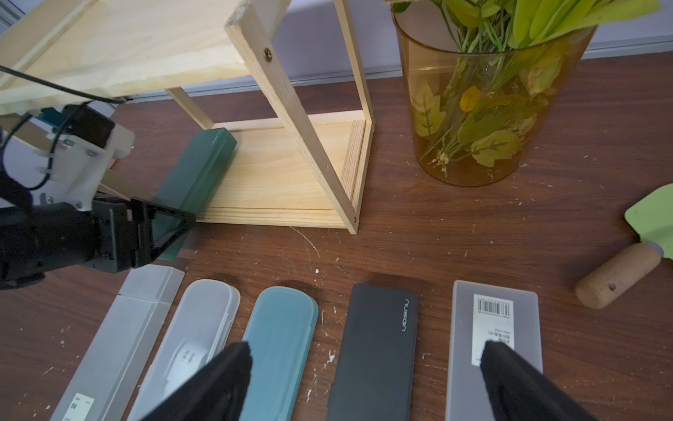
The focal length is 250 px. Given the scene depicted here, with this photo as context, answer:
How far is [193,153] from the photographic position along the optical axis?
0.41 meters

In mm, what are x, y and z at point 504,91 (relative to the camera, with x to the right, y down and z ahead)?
(134, -88, 191)

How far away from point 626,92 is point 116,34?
55.8cm

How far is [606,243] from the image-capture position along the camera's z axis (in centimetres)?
23.0

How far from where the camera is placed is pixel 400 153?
361 millimetres

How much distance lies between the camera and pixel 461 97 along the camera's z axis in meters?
0.21

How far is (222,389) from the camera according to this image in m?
0.08

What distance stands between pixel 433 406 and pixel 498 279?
0.424ft

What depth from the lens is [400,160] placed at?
355 mm

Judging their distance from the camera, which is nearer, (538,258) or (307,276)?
(538,258)

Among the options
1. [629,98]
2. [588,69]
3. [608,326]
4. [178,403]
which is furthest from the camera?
[588,69]

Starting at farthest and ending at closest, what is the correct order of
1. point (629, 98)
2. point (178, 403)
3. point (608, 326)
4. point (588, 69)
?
1. point (588, 69)
2. point (629, 98)
3. point (608, 326)
4. point (178, 403)

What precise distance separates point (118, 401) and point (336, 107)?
0.48 metres

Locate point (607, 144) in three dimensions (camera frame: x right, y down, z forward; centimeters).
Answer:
(31.9, -7.2, 27.4)

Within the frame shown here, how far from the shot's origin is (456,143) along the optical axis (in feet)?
0.82

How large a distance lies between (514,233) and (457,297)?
0.10 metres

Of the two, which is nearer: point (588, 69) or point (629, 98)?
point (629, 98)

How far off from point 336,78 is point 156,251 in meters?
0.39

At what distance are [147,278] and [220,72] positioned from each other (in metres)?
0.33

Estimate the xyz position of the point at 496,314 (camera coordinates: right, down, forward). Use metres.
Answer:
(0.144, 0.087, 0.215)

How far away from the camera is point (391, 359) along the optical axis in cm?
22.6

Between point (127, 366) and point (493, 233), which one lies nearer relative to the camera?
point (493, 233)

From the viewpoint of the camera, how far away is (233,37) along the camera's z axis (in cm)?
12.7
